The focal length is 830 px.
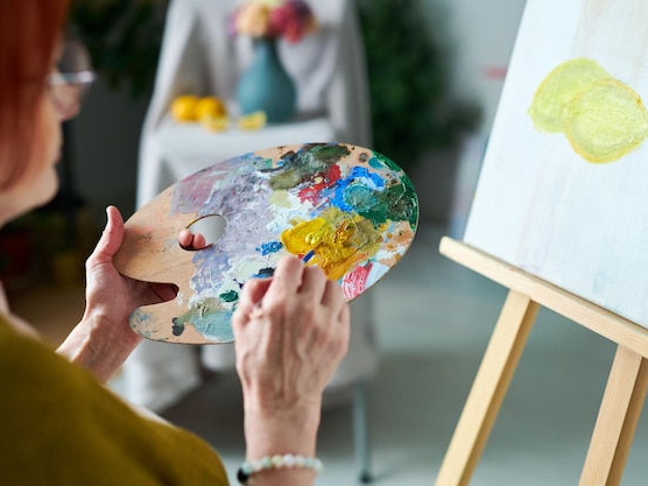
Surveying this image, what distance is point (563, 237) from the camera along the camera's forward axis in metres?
1.17

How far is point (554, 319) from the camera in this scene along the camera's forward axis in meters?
3.18

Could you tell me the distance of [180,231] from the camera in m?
1.06

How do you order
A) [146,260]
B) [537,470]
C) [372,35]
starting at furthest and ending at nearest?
[372,35], [537,470], [146,260]

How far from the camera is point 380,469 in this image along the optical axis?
2.28 meters

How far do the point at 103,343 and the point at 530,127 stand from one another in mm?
679

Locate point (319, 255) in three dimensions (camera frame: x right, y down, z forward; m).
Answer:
(0.00, 0.02, 0.99)

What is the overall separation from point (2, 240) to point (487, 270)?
2.52 meters

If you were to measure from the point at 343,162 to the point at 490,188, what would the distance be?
1.02 feet

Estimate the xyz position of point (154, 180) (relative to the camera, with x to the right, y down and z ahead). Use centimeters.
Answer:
(-43, -16, 210)

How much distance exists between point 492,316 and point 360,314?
1102 mm

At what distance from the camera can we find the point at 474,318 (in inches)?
125

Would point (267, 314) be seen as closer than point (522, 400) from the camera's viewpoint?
Yes

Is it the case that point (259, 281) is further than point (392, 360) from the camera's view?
No

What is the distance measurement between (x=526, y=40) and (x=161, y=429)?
2.67 feet

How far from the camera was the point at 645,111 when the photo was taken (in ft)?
3.53

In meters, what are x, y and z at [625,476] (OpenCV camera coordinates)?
(0.72, 0.56, 1.99)

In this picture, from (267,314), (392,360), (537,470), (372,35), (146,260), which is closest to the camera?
(267,314)

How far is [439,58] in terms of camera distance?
3938mm

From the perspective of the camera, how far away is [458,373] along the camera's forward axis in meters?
2.77

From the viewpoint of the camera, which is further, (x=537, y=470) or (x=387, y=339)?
(x=387, y=339)

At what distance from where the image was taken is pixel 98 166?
4.23m

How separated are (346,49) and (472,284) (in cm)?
156
